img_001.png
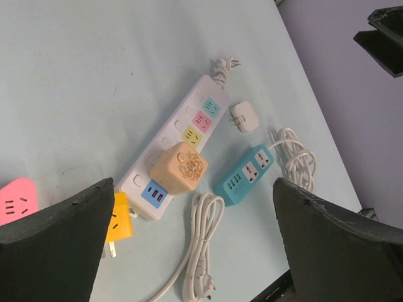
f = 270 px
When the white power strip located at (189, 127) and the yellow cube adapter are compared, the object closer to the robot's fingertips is the yellow cube adapter.
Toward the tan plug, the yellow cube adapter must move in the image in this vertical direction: up.
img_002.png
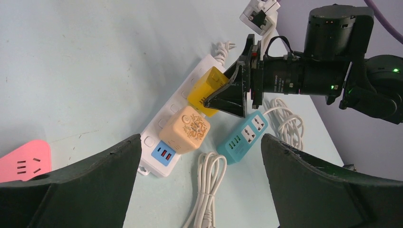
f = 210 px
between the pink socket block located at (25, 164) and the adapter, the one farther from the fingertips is the adapter.
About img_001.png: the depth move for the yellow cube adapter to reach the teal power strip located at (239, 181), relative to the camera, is farther
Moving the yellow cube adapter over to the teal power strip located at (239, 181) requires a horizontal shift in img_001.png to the right.
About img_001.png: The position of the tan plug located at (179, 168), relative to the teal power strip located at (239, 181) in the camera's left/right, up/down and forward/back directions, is 10.5 cm to the left, 3.2 cm up and 13.5 cm back.
